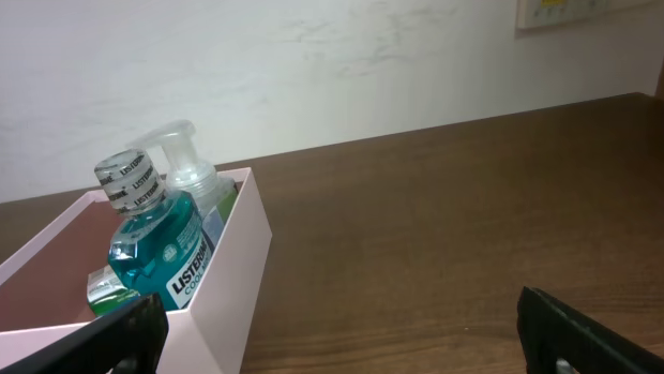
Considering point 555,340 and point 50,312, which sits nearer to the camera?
point 555,340

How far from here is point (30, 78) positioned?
55.3cm

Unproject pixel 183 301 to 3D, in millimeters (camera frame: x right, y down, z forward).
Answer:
(-101, 78, 235)

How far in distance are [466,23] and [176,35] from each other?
455 mm

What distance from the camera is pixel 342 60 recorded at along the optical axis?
0.563m

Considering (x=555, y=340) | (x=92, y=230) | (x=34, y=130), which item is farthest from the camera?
(x=34, y=130)

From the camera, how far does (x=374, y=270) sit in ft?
1.127

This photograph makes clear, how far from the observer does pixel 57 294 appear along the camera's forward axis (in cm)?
33.4

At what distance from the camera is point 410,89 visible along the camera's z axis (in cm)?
59.2

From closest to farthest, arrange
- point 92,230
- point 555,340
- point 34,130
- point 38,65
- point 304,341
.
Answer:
point 555,340 < point 304,341 < point 92,230 < point 38,65 < point 34,130

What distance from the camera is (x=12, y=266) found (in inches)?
11.64

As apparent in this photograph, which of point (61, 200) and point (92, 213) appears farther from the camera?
point (61, 200)

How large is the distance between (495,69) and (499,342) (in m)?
0.475

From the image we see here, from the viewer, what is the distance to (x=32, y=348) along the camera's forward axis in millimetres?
212

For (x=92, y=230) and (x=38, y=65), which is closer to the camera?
(x=92, y=230)

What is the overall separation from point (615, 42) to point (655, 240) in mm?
419

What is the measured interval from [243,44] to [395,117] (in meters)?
0.282

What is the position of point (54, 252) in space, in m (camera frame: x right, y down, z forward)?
(-0.271, 0.064, 0.336)

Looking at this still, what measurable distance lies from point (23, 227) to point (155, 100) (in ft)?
0.940

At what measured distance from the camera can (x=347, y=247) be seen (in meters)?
0.380

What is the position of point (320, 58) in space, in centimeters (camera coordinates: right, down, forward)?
(-1.8, -20.8, 56.0)

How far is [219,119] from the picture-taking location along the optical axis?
60.2 centimetres

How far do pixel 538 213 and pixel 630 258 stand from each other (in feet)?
0.292
